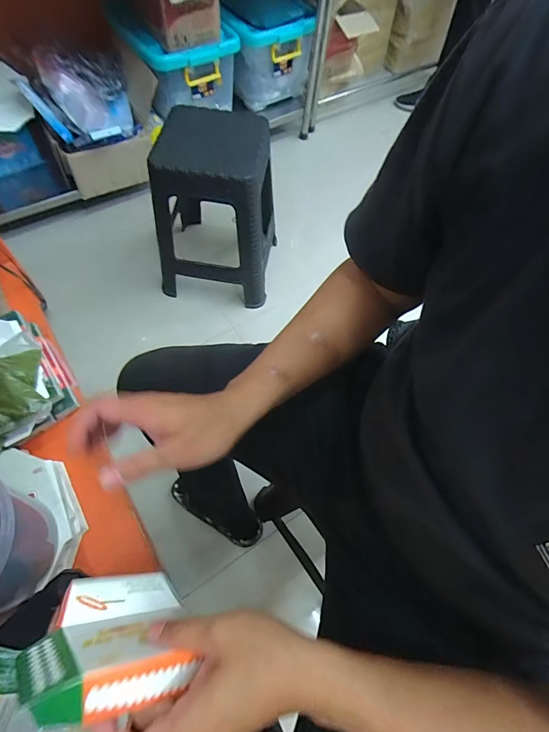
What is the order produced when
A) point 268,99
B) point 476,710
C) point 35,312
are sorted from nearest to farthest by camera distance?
point 476,710 → point 35,312 → point 268,99

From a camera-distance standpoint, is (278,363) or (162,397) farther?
(278,363)

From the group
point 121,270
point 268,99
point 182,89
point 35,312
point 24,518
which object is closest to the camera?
point 24,518

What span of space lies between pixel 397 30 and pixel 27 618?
2.953 metres

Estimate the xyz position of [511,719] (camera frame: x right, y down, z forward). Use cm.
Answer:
(15.5, 23.1, 24.5)

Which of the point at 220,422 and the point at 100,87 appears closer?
the point at 220,422

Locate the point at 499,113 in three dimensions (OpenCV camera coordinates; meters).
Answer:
(0.115, -0.129, 0.191)

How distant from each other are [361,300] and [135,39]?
1236mm

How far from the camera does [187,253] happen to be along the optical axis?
1148 millimetres

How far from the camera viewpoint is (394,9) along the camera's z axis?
199.4cm

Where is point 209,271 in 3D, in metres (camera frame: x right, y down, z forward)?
(-0.199, -0.288, 1.144)

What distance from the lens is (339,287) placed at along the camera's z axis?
0.405 metres

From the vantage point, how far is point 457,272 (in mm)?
241

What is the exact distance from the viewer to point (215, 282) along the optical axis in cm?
117.2

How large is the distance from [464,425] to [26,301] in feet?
3.813

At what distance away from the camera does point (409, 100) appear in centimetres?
198.2

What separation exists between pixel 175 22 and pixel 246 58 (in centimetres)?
38.6

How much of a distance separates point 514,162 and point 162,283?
3.506 feet

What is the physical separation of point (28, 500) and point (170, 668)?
1.849ft

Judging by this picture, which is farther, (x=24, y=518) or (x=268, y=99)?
(x=268, y=99)

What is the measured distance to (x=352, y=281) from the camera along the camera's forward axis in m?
0.397

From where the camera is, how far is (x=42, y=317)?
108.4 centimetres

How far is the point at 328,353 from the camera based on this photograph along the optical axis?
392mm
